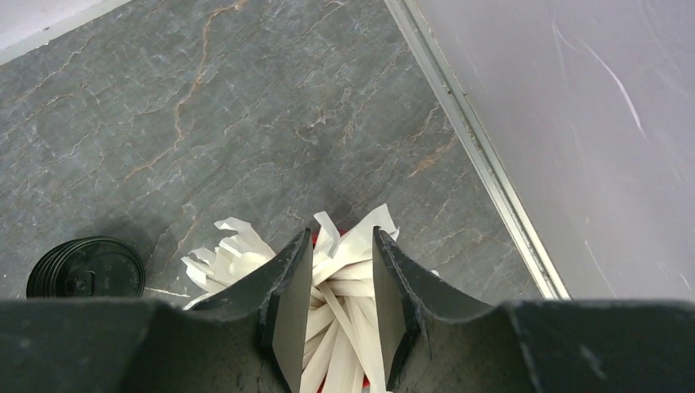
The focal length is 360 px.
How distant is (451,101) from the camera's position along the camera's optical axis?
0.40m

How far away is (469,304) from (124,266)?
1.242ft

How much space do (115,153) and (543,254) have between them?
506 mm

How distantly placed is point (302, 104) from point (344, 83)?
0.176 ft

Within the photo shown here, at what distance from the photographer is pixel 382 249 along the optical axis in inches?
4.72

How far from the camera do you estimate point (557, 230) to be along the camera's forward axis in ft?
1.26

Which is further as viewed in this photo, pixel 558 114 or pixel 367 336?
pixel 558 114

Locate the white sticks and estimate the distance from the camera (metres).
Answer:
(336, 311), 0.268 metres

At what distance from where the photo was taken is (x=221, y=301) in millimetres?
76

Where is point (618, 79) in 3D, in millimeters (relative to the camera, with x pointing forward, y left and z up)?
(230, -178, 78)

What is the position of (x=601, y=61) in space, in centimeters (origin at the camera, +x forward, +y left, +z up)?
(23.5, -17.1, 9.1)

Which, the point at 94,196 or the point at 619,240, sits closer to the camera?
the point at 619,240

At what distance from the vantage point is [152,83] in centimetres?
40.0

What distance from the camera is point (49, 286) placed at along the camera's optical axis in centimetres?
34.0

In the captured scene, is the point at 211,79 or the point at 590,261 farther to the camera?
the point at 211,79

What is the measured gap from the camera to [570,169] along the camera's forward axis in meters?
0.32

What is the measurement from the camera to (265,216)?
1.288ft

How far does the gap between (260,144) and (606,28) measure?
317 mm
